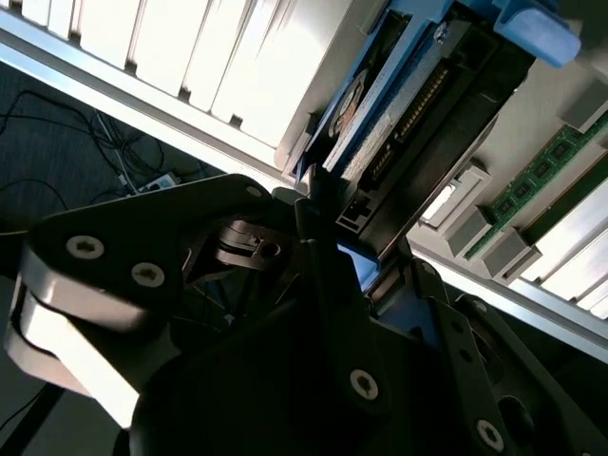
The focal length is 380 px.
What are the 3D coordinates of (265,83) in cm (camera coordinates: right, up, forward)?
(-2.5, 9.5, 24.8)

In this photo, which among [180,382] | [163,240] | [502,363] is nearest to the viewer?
[180,382]

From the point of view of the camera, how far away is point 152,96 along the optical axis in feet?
0.854

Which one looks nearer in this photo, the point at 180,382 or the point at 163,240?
the point at 180,382

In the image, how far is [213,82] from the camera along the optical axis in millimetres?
252

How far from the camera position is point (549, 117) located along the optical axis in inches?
9.27

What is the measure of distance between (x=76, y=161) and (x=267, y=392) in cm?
134.3

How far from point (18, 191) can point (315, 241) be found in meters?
1.501

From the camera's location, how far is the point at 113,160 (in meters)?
1.167

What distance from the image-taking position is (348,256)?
9.9 centimetres

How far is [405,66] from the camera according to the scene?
12.3 centimetres

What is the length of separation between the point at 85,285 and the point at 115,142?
4.019 ft

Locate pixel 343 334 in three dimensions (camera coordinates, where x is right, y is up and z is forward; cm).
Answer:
(0.8, -2.1, 7.3)

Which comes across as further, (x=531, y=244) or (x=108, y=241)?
(x=531, y=244)

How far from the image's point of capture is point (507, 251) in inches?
10.83

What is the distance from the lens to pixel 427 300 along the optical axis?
0.339ft

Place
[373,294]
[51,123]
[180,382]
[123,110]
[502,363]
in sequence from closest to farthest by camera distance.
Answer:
[180,382]
[502,363]
[373,294]
[123,110]
[51,123]

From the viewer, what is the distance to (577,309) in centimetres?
32.2

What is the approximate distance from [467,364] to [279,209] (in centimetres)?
6.8

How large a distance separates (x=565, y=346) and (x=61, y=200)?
6.246ft

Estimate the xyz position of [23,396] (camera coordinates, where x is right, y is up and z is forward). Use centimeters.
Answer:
(-81.6, -49.8, 108.6)

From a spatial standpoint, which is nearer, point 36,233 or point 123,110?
point 36,233

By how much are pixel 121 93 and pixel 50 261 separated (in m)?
0.239
